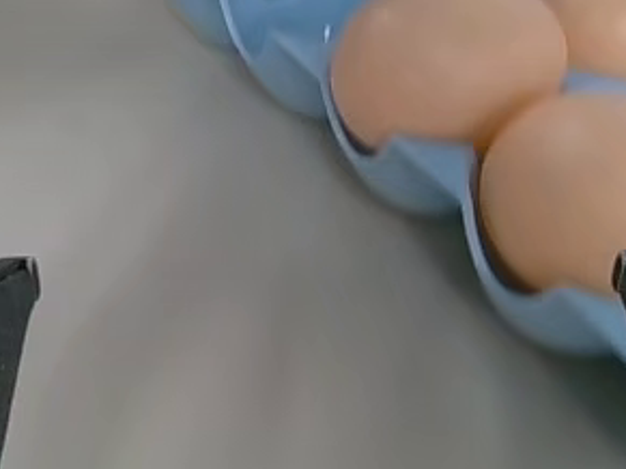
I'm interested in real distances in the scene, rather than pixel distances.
The straight-line distance between point (315,222) and point (431,166) is 1.5 in.
The 3D distance between point (293,41) and point (237,401) comes to 3.8 in.
In this image, the depth of point (237,401) is roughly 6.2 in.
The camera depth at point (293,41) is 8.3 in.
